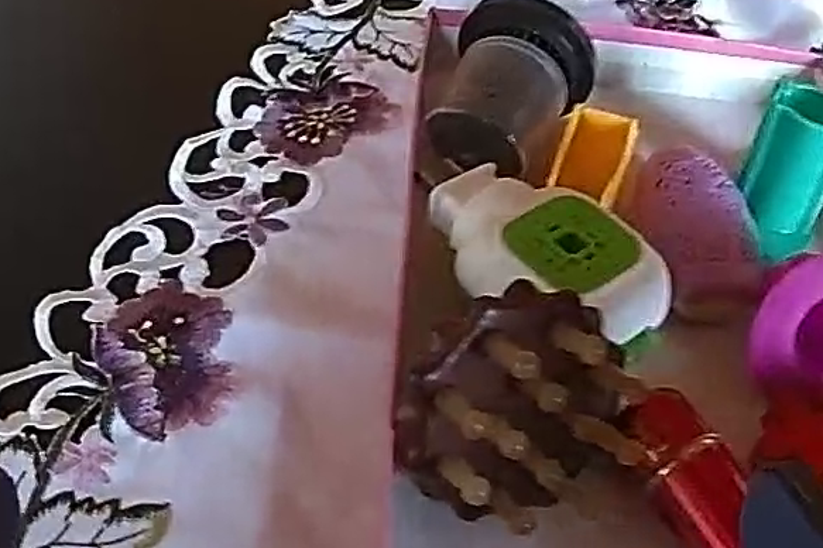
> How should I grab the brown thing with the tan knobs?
Close the gripper slowly around its body and check the hold before lifting, since the knobs make the surface uneven.
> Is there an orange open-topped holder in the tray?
Yes, there's an orange one near the back of the tray.
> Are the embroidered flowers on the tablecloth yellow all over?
No, their petals are purple, with only the centers yellowish.
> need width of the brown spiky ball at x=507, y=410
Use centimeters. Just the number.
6.1
